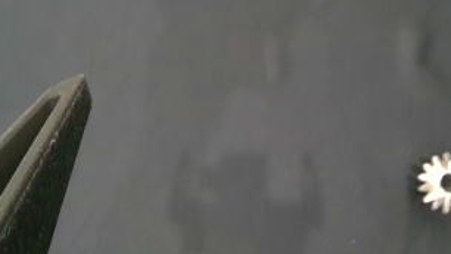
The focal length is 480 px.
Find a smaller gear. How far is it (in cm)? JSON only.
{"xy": [448, 183], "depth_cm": 42.2}
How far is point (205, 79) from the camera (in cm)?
44.0
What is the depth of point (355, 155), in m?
0.434
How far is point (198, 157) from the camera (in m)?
0.436
